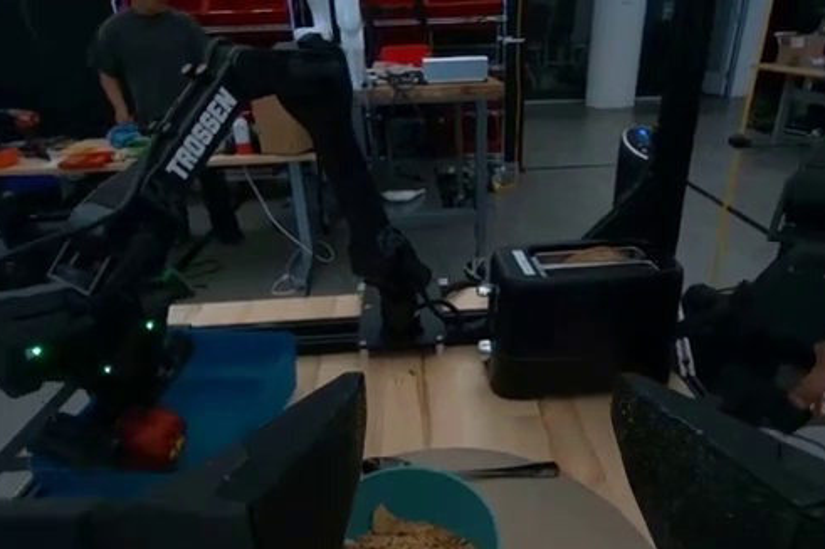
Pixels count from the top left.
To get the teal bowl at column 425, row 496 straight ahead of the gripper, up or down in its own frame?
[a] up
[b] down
b
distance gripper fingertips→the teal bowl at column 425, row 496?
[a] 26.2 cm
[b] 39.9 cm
b
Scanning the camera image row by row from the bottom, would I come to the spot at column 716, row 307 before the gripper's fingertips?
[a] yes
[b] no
b
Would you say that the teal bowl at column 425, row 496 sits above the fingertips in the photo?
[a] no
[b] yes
a
